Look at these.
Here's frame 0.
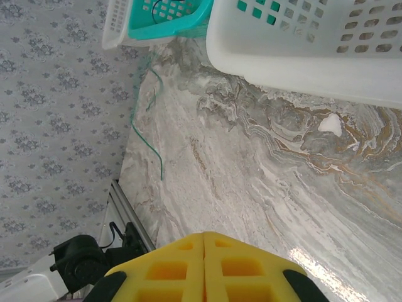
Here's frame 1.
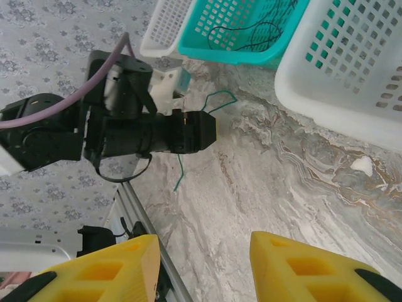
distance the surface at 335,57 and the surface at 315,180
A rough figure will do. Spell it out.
Thirteen centimetres.
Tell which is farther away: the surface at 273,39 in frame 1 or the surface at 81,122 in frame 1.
The surface at 273,39 in frame 1.
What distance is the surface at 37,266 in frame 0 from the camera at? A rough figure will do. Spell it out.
Forty centimetres.
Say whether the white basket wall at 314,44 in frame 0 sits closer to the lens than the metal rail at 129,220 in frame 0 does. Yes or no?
Yes.
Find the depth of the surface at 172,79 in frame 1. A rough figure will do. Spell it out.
Thirty-six centimetres.
